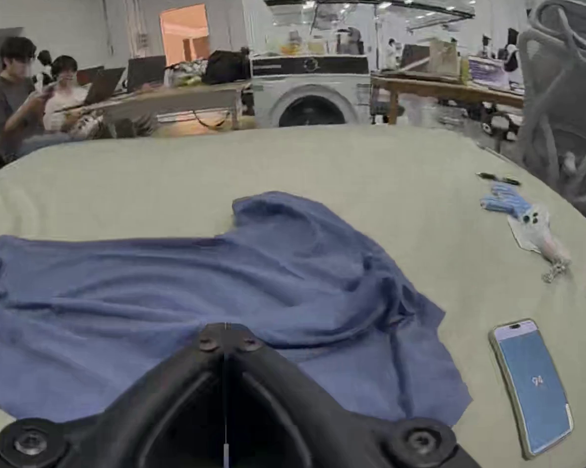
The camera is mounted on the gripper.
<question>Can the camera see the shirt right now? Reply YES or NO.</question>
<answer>YES</answer>
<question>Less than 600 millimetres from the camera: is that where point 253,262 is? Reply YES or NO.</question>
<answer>YES</answer>
